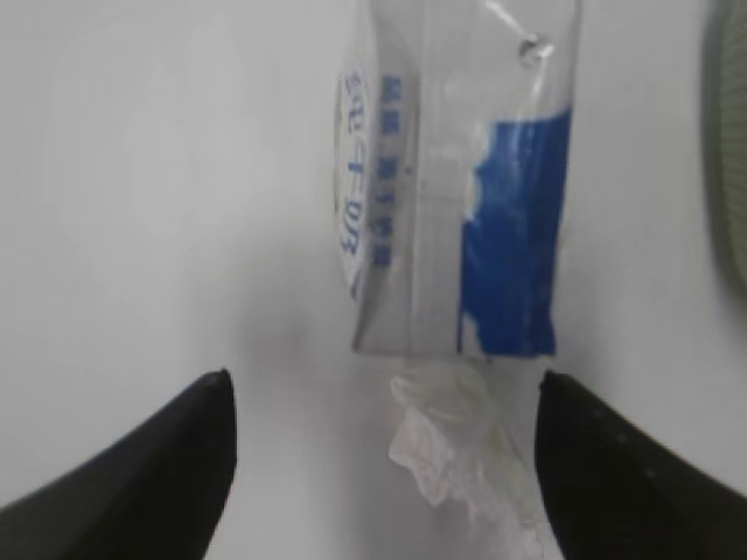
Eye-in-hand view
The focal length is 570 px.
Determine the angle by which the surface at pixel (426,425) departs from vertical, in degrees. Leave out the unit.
41

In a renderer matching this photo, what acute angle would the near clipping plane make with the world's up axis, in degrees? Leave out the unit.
77

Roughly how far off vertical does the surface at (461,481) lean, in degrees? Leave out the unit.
66

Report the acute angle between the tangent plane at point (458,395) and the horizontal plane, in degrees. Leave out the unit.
58

